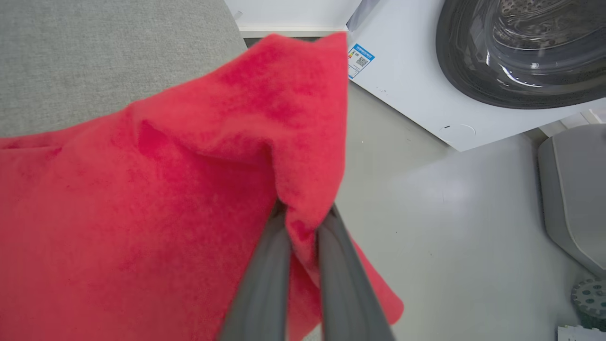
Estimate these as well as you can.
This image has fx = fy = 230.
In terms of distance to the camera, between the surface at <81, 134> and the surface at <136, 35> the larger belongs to the surface at <136, 35>.
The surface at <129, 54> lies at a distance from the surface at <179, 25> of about 2 inches.
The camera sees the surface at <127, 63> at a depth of 7 inches.
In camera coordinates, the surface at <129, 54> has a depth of 7 inches.
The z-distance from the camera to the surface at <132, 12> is 7 inches.
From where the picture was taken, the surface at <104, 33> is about 7 inches away.
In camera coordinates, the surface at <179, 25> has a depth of 8 inches.
